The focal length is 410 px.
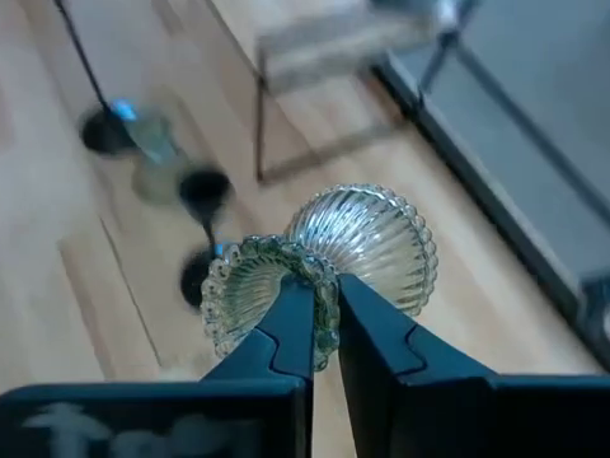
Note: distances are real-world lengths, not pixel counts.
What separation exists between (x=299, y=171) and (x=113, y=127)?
19.9 cm

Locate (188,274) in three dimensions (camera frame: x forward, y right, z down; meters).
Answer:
(0.381, -0.108, 0.042)

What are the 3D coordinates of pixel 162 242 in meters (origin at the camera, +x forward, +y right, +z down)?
(0.394, -0.138, 0.013)

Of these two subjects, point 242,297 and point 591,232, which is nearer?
point 242,297

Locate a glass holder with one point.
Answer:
(324,275)

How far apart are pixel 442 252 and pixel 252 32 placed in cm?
35.5

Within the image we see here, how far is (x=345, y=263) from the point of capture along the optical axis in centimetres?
13.3

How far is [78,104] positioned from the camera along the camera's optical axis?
44.2 cm

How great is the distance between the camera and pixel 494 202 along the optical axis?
449mm

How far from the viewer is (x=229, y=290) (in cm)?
12.0

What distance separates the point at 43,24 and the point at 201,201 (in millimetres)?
414

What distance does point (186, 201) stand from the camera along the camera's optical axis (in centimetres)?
23.8

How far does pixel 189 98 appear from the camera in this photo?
46.6cm

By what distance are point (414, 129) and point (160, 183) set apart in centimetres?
29.5

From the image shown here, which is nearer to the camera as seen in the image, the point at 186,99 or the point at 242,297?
the point at 242,297

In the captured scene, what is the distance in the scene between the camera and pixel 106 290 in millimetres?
368

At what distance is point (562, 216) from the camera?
1510 mm
